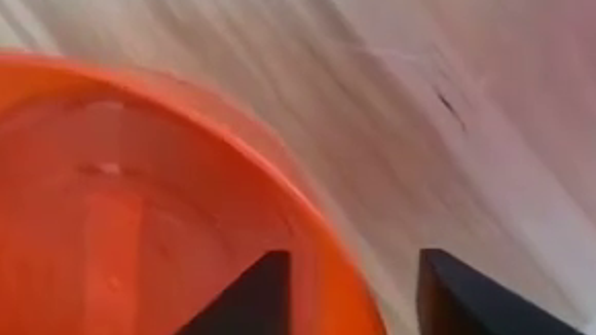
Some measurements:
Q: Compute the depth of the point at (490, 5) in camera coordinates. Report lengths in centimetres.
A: 12.9cm from the camera.
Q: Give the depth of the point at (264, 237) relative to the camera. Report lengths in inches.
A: 5.6in from the camera.
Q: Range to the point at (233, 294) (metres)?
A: That's 0.085m.
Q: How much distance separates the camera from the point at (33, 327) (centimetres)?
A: The point at (33, 327) sits about 15.6cm away.
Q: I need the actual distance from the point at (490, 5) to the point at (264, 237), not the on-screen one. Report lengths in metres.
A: Around 0.066m, point to point.
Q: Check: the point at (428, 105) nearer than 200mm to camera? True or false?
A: true
